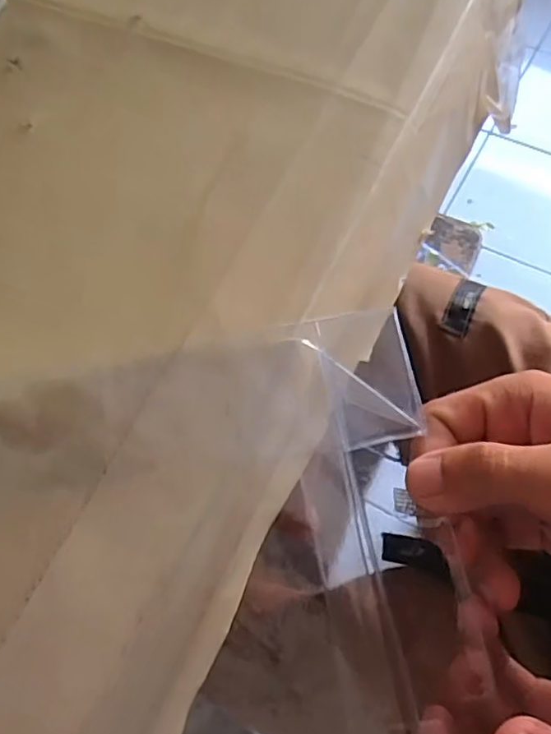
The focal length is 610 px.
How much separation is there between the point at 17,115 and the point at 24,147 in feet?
0.07

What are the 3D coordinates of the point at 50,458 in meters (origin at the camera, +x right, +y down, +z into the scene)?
(-0.081, 0.033, 0.224)

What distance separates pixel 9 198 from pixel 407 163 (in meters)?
0.18

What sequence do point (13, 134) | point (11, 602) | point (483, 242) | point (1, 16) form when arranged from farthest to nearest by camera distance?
point (483, 242), point (1, 16), point (13, 134), point (11, 602)

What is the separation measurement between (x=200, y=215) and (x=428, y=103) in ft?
0.41

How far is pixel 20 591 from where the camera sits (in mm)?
206

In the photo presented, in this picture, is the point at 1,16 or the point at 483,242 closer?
the point at 1,16

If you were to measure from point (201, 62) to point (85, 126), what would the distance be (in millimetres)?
66

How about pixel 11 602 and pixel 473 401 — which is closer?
pixel 11 602

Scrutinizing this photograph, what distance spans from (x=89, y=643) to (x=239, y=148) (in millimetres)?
210

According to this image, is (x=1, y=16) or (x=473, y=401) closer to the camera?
(x=473, y=401)

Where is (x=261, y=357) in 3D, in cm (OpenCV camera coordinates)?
(-0.5, -0.4, 23.8)

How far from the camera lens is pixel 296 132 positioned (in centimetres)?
28.0

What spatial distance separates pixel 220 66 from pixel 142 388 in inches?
6.77

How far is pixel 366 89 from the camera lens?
0.946 feet

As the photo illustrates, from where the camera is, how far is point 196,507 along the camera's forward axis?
0.22 meters

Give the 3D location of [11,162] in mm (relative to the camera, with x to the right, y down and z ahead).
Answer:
(-121, -94, 292)

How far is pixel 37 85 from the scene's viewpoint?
0.31 meters

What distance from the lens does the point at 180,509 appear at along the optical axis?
0.22 m

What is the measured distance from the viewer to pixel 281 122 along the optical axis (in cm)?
28.4

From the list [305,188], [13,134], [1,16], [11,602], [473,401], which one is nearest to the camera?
[11,602]

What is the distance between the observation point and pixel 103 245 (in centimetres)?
26.3

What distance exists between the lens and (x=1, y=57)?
1.060 feet
